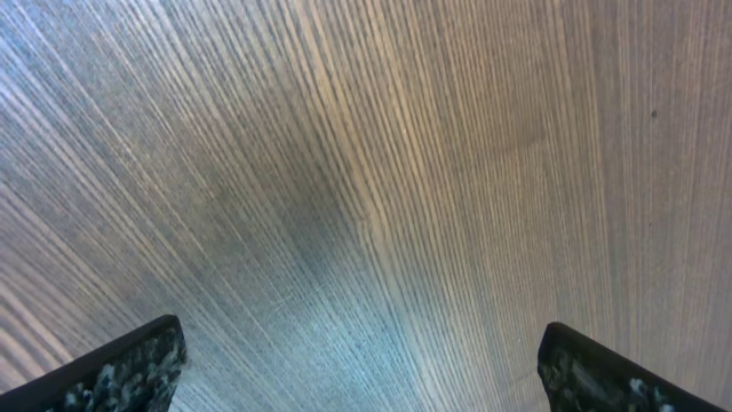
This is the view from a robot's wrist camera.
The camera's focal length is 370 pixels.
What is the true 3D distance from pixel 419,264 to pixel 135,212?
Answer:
4.8 inches
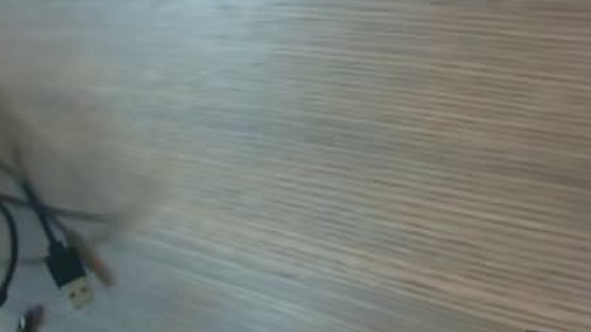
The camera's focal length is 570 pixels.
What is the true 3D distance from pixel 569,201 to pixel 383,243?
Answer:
2.4 inches
